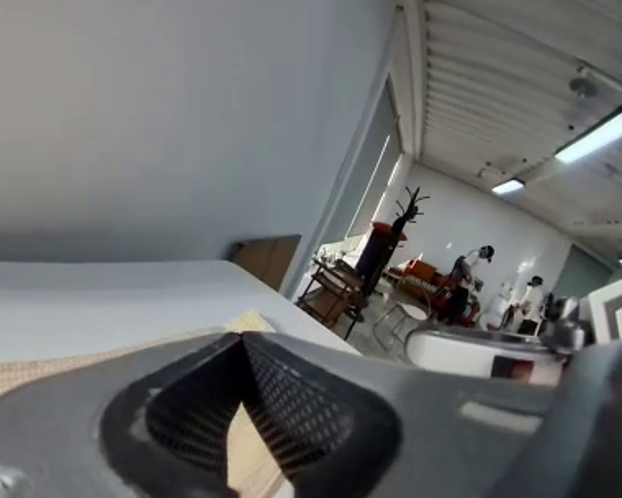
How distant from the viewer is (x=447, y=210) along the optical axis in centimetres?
478.9

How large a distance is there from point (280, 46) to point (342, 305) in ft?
5.59

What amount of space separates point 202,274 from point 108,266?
18.7 cm

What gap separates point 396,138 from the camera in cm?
360.5

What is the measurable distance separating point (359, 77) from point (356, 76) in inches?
2.38

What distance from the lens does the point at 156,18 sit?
272 millimetres

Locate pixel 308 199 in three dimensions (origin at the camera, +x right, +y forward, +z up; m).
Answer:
(-0.007, 1.266, 0.255)

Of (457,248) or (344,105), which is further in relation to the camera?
(457,248)

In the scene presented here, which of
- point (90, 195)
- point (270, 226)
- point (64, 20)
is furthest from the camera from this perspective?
point (270, 226)

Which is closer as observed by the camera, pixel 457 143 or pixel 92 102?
pixel 92 102

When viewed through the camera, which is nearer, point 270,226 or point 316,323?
point 316,323

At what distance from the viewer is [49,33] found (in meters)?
0.14

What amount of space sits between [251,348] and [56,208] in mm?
472

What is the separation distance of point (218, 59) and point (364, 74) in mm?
1043

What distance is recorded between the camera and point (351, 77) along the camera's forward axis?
1.07m

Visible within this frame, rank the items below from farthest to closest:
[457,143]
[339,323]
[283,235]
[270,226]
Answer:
[457,143] → [339,323] → [283,235] → [270,226]

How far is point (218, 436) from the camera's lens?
0.09 metres

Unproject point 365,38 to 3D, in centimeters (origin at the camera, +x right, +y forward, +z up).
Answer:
(34.8, 102.8, 104.6)

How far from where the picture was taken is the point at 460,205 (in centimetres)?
471.2

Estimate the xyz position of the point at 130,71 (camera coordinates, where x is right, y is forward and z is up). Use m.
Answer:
(-0.307, 0.290, 0.319)

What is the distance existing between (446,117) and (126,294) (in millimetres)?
3886

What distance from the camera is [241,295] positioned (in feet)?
1.57

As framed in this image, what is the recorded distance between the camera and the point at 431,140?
13.226 feet
